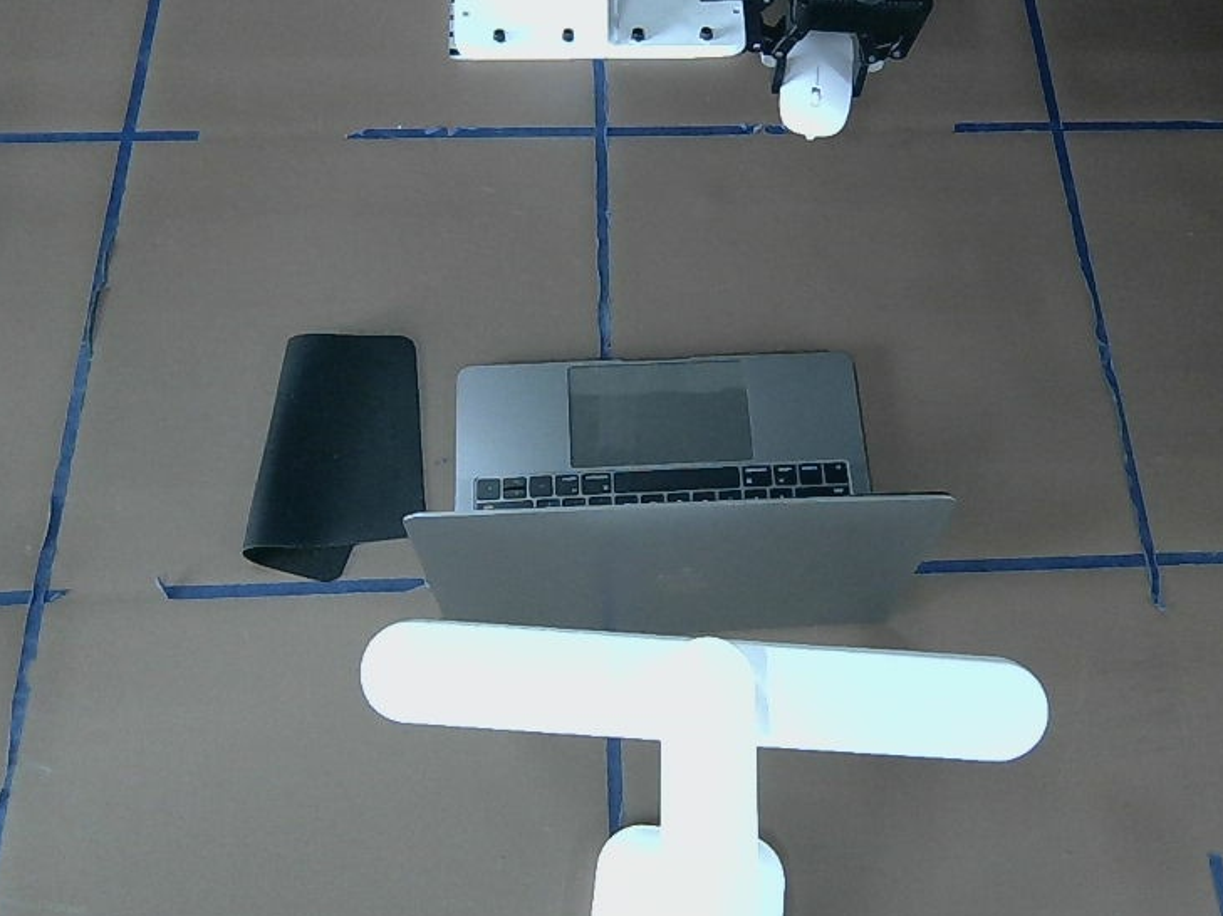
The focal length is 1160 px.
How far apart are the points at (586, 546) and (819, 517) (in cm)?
13.3
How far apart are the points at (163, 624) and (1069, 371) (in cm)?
70.4
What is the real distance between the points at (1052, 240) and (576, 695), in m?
0.672
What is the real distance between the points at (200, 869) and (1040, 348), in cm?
71.6
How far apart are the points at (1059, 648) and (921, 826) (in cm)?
16.3
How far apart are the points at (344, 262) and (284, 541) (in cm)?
24.0
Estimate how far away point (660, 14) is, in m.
1.026
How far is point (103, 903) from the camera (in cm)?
73.4
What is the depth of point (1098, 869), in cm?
76.5
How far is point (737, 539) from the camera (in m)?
0.665
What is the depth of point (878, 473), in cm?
87.9
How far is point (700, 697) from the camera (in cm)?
45.9
